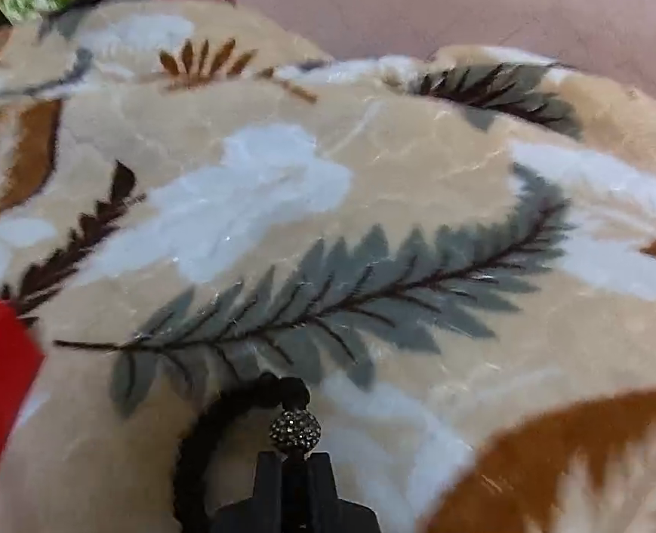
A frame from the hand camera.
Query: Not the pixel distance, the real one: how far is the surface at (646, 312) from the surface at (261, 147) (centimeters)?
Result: roughly 20.2cm
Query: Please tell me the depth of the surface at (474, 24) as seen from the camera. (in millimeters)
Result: roughly 304mm
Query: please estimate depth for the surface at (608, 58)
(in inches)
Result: roughly 11.4in
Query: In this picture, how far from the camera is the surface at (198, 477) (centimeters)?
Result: roughly 12.7cm
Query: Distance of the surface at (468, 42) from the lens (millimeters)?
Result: roughly 311mm
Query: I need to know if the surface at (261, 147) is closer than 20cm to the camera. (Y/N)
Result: N
